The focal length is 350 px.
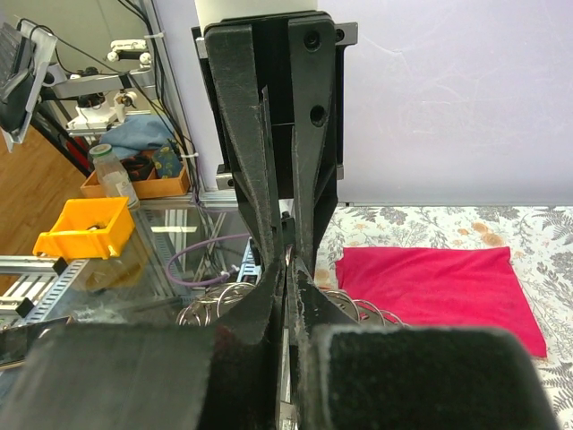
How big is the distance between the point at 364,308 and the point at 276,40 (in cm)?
47.6

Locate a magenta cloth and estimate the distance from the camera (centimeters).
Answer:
[439, 279], 60.8 centimeters

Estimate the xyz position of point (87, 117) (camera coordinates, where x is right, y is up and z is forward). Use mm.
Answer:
(-740, 371, 1270)

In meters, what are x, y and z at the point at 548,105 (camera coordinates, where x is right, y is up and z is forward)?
(0.516, 0.227, 0.690)

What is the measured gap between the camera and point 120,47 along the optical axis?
1719 mm

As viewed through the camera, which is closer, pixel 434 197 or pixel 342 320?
pixel 342 320

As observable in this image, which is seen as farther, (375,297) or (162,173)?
(162,173)

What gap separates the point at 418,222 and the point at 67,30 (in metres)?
2.490

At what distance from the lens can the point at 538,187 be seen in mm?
804

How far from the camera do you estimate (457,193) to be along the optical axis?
0.837 metres

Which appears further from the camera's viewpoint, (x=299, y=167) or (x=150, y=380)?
(x=299, y=167)

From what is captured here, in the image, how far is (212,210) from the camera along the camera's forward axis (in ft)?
2.776

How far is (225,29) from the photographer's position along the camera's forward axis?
6.06 inches

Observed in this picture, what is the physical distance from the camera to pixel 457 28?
62.7cm

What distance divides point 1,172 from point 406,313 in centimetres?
216.8

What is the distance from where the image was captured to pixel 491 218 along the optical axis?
2.414 feet

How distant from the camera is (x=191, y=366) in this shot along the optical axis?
0.032 m

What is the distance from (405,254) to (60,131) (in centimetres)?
154.9
